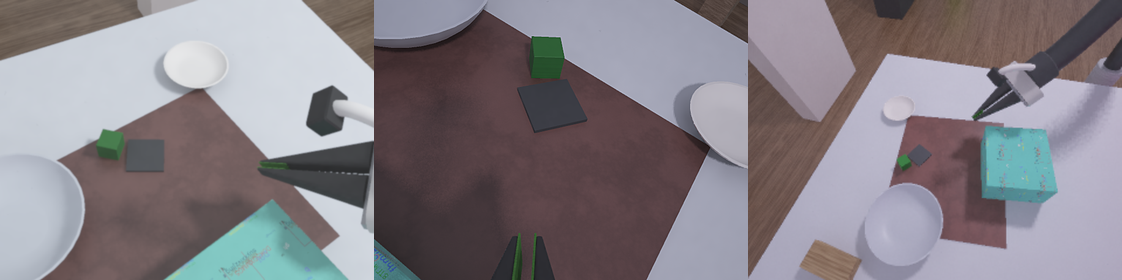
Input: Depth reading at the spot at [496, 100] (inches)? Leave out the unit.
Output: 11.2
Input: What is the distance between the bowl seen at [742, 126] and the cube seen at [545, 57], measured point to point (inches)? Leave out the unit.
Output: 8.4
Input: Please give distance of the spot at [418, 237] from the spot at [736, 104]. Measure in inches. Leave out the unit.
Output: 13.0
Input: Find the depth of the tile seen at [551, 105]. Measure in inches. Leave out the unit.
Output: 11.3
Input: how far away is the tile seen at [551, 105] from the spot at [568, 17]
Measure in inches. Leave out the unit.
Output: 6.0
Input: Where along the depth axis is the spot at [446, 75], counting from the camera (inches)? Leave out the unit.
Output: 11.4
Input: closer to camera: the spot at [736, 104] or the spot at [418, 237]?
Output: spot at [418, 237]
